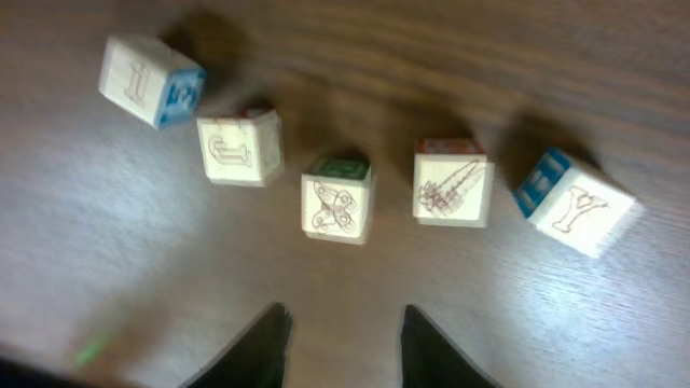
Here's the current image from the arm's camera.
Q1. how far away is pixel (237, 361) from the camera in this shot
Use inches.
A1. Approximately 2.5 in

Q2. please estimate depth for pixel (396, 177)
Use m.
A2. Approximately 0.189 m

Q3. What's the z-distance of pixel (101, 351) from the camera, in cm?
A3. Approximately 29.9 cm

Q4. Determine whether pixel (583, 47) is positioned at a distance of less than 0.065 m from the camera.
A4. No

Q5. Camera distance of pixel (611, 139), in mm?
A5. Approximately 162 mm

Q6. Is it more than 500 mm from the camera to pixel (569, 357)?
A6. No

